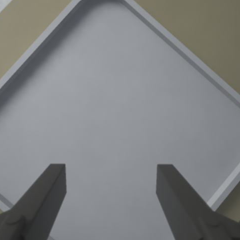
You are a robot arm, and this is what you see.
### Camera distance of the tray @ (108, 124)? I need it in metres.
0.237

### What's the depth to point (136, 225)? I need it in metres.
0.238

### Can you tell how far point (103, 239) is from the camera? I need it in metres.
0.234

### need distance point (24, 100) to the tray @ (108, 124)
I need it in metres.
0.101

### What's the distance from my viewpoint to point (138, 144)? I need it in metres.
0.240

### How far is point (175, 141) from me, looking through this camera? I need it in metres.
0.245

